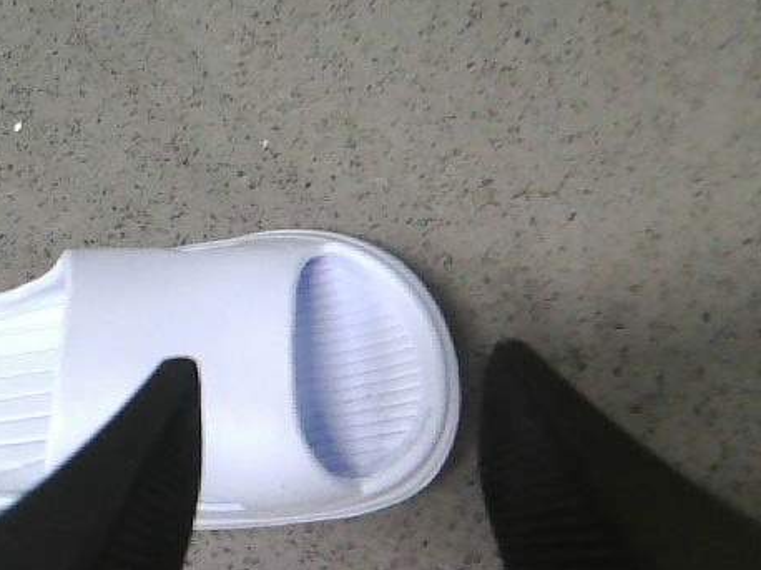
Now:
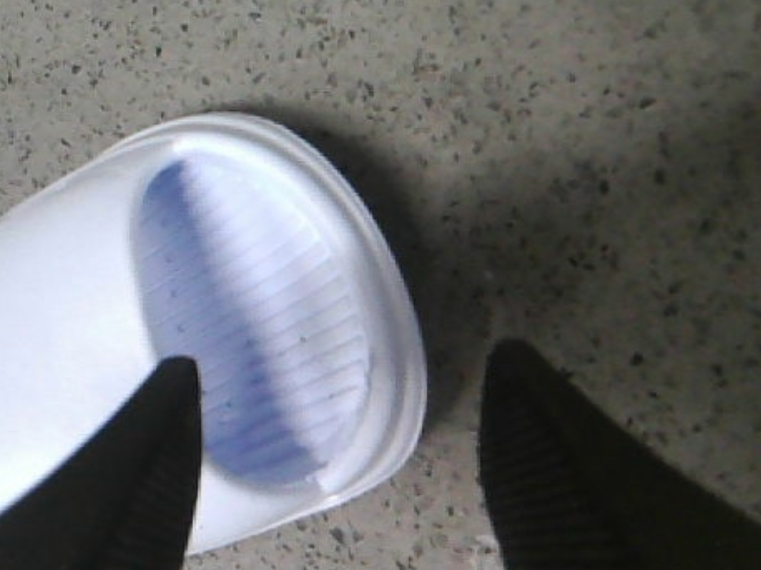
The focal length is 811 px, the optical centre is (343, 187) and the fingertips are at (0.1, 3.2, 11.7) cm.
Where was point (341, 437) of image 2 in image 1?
[382, 462]
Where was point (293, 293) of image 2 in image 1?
[371, 364]
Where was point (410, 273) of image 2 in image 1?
[462, 370]
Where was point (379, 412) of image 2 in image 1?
[420, 449]
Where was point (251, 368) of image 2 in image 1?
[326, 403]
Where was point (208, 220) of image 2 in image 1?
[325, 300]
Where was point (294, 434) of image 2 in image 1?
[344, 456]
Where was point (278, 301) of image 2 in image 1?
[357, 367]
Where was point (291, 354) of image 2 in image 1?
[356, 403]
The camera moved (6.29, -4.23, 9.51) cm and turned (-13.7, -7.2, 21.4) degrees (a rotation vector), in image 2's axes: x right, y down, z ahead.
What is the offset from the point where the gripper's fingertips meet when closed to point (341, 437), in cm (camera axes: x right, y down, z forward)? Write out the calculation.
Match in image 1: (382, 462)
Lens distortion: small
Corrected for the turn = (382, 462) rotated by (13.7, 7.2, -21.4) degrees = (540, 215)
Shift in y = 215 - 437 = -222 px
Pixels from centre = 215 - 187 = 28 px
Depth = (focal length · move down - pixels from centre · move ahead) / shift = (811 · (-4.23) - 28 · 9.51) / (-222) = (-3430.53 - 266.28) / (-222) = -3696.81 / (-222) = 16.7 cm
Right of the camera = (x - centre x) · depth / focal length = (341 - 343) · 16.7 / 811 = 0.0 cm
Down from the camera = (y - centre y) · depth / focal length = (437 - 187) · 16.7 / 811 = 5.1 cm
Offset = (right, down, depth) - fingertips = (0.0, 5.1, 16.7) - (0.1, 3.2, 11.7) = (-0.1, 1.9, 5.0) cm
Is that point where the fingertips would close? no
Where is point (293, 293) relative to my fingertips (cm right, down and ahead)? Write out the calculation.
Match in image 1: (371, 364)
Lens distortion: small
Corrected for the turn = (371, 364) rotated by (13.7, 7.2, -21.4) degrees = (497, 132)
Shift in x = 497 - 293 = 204 px
Pixels from centre = 497 - 343 = 154 px
Depth = (focal length · move right - pixels from centre · move ahead) / shift = (811 · 6.29 - 154 · 9.51) / 204 = (5101.19 - 1464.54) / 204 = 3636.65 / 204 = 17.8 cm
Right of the camera = (x - centre x) · depth / focal length = (293 - 343) · 17.8 / 811 = -1.1 cm
Down from the camera = (y - centre y) · depth / focal length = (293 - 187) · 17.8 / 811 = 2.3 cm
Offset = (right, down, depth) - fingertips = (-1.1, 2.3, 17.8) - (0.1, 3.2, 11.7) = (-1.2, -0.9, 6.1) cm
Is that point where the fingertips would close? no
